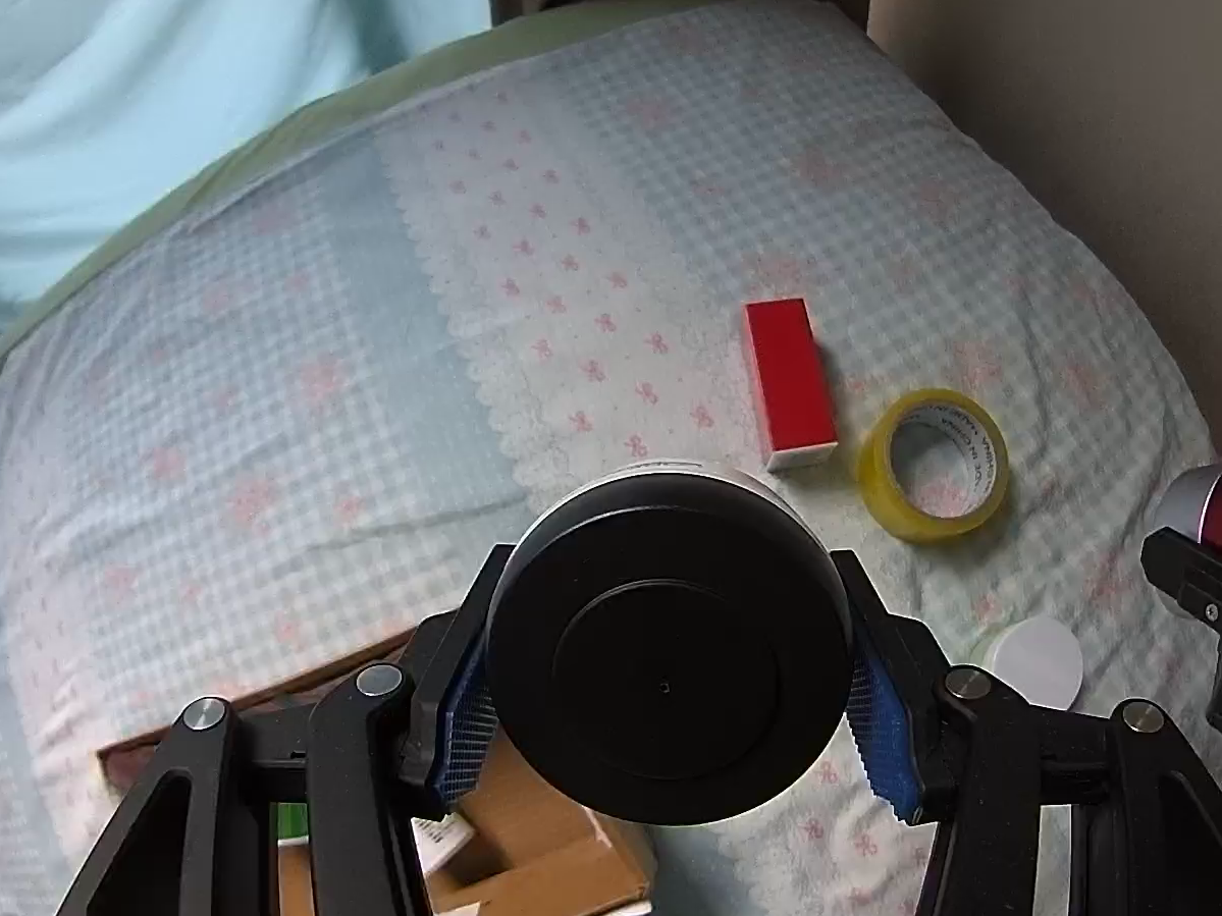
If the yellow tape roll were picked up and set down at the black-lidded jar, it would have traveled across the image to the left.
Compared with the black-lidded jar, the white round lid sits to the right in the photo.
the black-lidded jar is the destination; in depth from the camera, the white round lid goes closer
